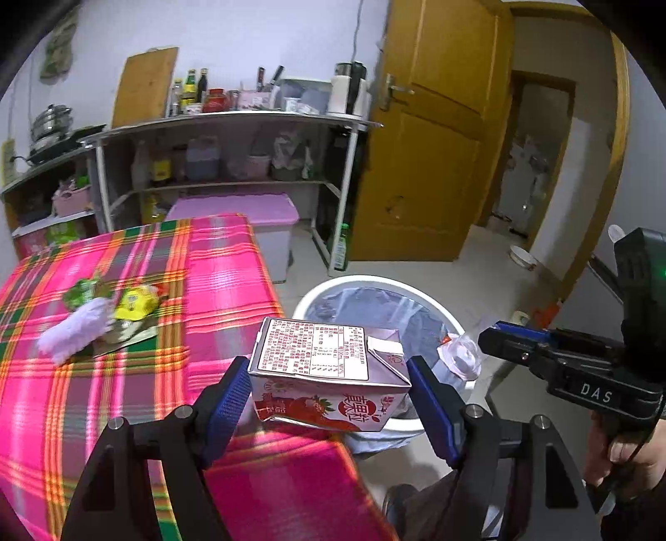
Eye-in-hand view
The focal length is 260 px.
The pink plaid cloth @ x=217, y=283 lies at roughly 293 millimeters from the camera.
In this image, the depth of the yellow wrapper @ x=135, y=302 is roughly 212 millimeters.
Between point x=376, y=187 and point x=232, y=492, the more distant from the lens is point x=376, y=187.
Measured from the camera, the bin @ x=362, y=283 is 393 millimeters away.
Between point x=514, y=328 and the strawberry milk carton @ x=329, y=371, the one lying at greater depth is point x=514, y=328.
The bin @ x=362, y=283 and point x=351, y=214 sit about 933 millimeters from each other.
